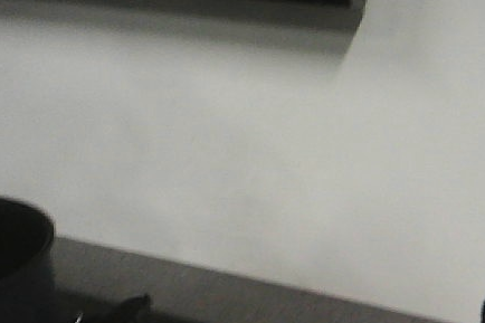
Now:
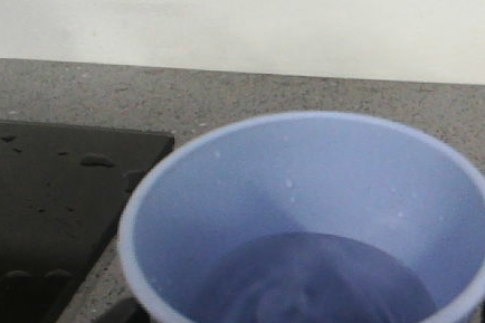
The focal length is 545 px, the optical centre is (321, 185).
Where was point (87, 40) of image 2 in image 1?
[190, 248]
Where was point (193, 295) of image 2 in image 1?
out of view
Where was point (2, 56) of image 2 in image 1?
[131, 248]
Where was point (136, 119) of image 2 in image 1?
[213, 315]
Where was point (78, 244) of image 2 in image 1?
out of view
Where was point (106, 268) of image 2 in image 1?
out of view
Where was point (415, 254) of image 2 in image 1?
out of view
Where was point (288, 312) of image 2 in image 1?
out of view
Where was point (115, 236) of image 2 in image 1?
out of view
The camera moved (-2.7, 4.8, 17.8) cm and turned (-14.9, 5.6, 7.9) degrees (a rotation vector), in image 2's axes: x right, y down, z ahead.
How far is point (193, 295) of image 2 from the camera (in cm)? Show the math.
Same point in image 1: out of view, so can't triangulate
Depth ≈ 11.9 cm
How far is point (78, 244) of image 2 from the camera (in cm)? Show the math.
Same point in image 1: out of view, so can't triangulate
Depth ≈ 26.3 cm
